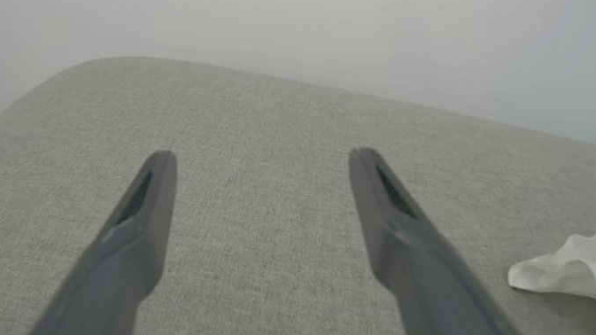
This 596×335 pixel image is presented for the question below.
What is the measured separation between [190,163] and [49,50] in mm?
425

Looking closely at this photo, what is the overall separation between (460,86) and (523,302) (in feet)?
1.199

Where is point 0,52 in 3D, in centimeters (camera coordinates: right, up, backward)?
(-43.4, 16.3, -58.3)

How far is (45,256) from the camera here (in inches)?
8.96

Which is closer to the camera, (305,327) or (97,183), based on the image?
(305,327)

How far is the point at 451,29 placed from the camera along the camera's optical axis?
509mm

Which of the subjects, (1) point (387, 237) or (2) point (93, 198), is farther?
(2) point (93, 198)

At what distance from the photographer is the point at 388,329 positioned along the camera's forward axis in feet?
0.720

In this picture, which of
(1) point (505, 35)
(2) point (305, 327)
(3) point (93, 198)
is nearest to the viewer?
(2) point (305, 327)

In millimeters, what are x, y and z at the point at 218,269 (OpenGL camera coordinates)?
(-41, -52, -232)

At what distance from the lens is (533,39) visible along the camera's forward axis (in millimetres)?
509

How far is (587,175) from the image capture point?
328 mm

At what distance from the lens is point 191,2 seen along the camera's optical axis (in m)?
0.515

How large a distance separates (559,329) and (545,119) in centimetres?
41.2

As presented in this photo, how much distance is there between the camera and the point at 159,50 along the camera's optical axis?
55.8 centimetres

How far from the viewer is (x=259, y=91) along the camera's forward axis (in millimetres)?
385

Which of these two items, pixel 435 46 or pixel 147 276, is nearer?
pixel 147 276

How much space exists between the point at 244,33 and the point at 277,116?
0.227 m

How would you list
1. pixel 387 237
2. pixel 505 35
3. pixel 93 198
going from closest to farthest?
pixel 387 237
pixel 93 198
pixel 505 35

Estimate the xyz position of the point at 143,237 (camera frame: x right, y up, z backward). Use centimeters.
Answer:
(-2.8, -1.3, -8.0)

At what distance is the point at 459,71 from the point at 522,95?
8.6cm

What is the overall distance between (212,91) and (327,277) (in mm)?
208

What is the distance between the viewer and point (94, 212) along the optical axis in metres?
0.253
